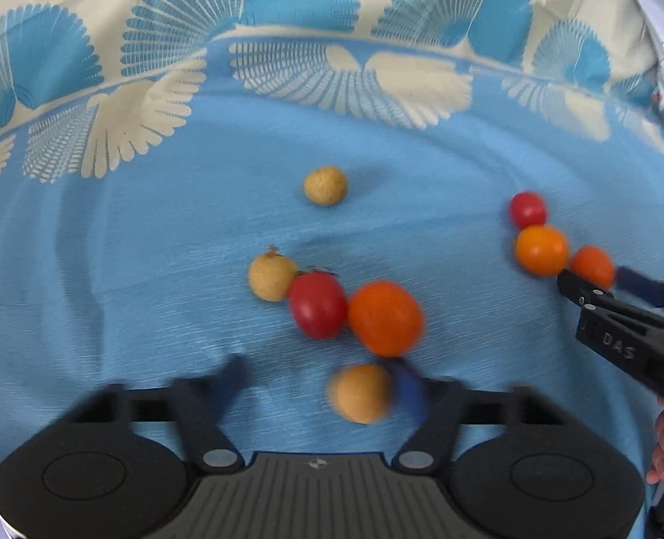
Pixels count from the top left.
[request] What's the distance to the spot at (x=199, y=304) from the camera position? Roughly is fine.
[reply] 17 cm
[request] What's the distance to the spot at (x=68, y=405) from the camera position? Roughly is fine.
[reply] 13 cm
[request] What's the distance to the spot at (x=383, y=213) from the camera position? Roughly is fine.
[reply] 21 cm
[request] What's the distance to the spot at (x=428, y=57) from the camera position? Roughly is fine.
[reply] 33 cm
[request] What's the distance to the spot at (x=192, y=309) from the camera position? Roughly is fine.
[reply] 17 cm
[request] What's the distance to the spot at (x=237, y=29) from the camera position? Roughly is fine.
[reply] 26 cm
